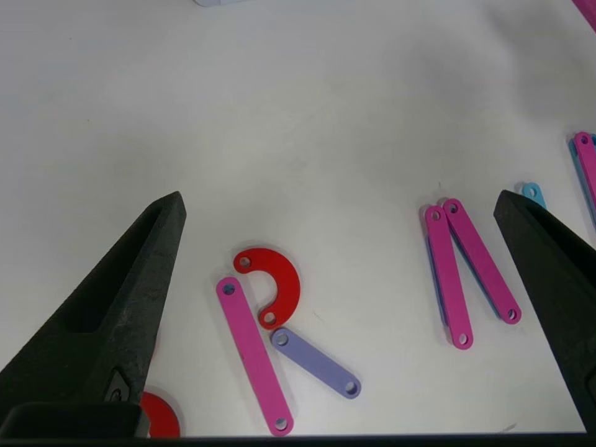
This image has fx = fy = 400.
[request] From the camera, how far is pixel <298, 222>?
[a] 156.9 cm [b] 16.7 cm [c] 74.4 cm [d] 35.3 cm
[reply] [d] 35.3 cm
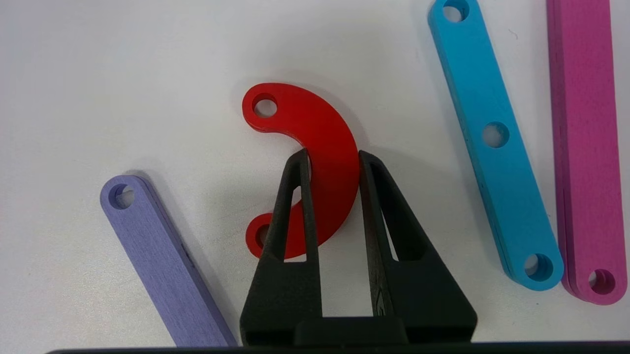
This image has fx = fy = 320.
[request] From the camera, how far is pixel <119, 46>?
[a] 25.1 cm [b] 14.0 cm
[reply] [b] 14.0 cm
